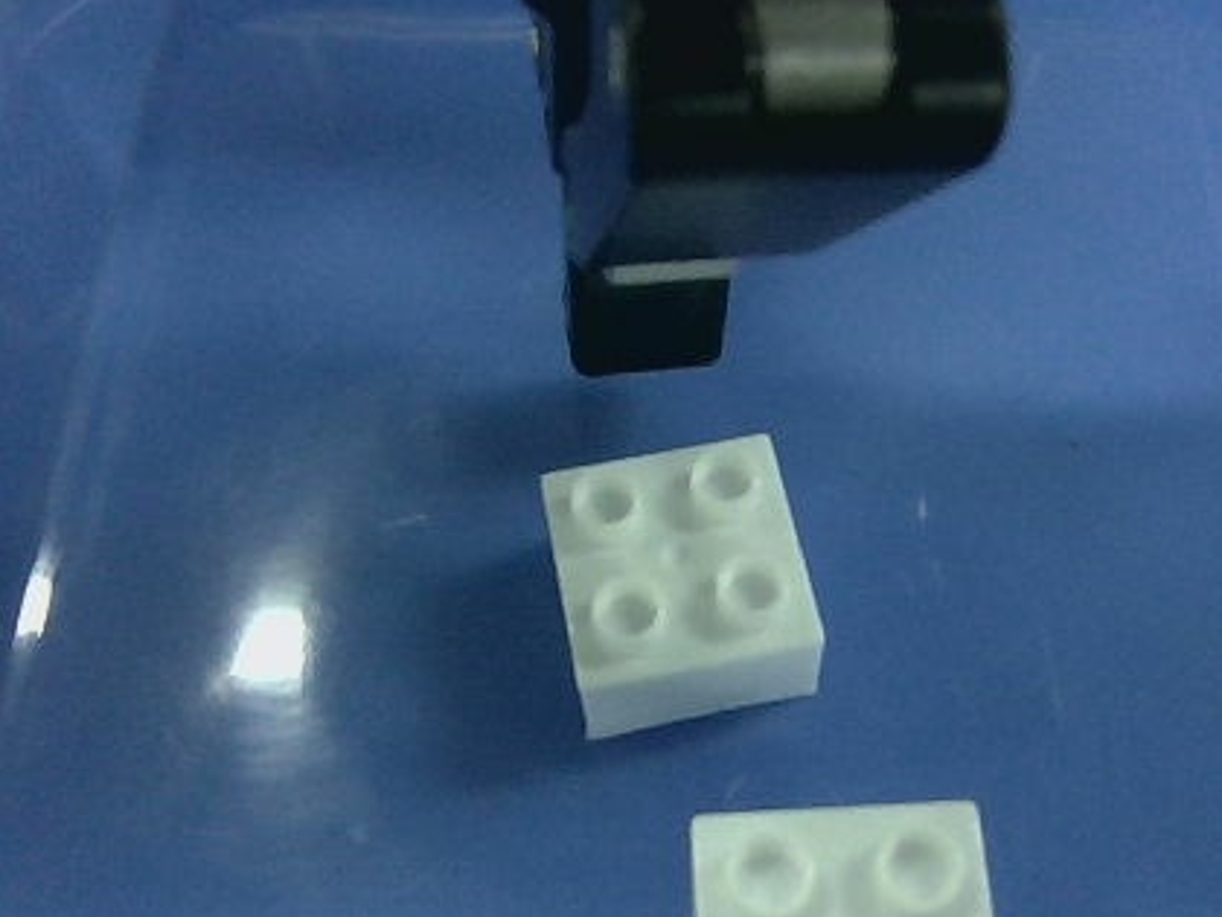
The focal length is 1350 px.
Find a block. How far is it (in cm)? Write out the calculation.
Location: (688, 592)
Edge pixels: (657, 456), (710, 712)
Apparent span = sqrt((710 - 657)^2 + (712 - 456)^2) = 261 px
True span ≈ 3.6 cm
Depth = focal length * true span / apparent span = 1350 * 3.6 / 261 = 18.6 cm
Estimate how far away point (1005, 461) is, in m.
0.210
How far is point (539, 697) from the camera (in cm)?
19.1
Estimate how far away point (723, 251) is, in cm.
12.7
